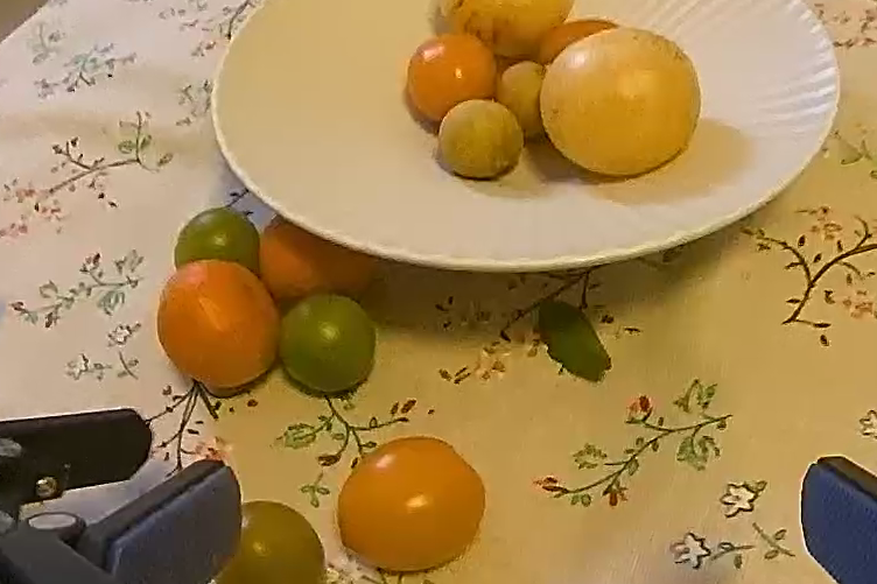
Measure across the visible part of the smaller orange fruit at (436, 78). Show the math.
Actual size ≈ 3.3 cm
Opposite edges: (406, 93), (491, 53)
Apparent size = √((491 - 406)² + (93 - 53)²) = 94 px
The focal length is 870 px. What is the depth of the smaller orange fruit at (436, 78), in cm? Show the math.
Depth = focal length × actual size / apparent size = 870 × 3.3 / 94 = 30.5 cm
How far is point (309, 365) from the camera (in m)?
0.24
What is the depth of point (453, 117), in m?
0.28
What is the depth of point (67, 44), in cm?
38.4
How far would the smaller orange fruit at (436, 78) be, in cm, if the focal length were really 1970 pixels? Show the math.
Depth = focal length × actual size / apparent size = 1970 × 3.3 / 94 = 69.2 cm
